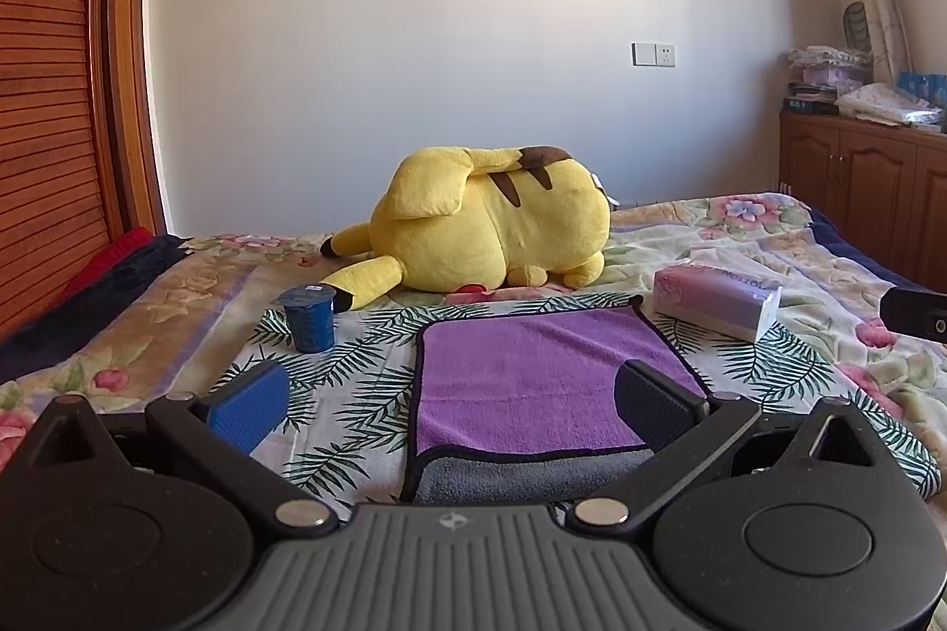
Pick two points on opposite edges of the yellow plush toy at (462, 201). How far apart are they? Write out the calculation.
Real size ≈ 20.5 cm
Edge pixels: (457, 148), (470, 284)
Size in pixels = √((470 - 457)² + (284 - 148)²) = 137 px
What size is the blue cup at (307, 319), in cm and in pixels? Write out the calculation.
Real size ≈ 7.7 cm
Edge pixels: (307, 285), (307, 352)
Size in pixels = 352 - 285 = 67 px
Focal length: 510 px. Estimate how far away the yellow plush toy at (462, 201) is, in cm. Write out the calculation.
Depth = focal length × real size / size in pixels = 510 × 20.5 / 137 = 76.3 cm
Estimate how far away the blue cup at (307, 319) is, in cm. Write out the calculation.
Depth = focal length × real size / size in pixels = 510 × 7.7 / 67 = 58.6 cm
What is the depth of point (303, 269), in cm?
86.1
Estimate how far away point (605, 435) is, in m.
0.380
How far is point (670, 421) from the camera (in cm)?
10.1
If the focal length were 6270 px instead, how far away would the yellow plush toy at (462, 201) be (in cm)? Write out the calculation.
Depth = focal length × real size / size in pixels = 6270 × 20.5 / 137 = 938.2 cm
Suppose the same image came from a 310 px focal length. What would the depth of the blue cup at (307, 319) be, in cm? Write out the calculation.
Depth = focal length × real size / size in pixels = 310 × 7.7 / 67 = 35.6 cm
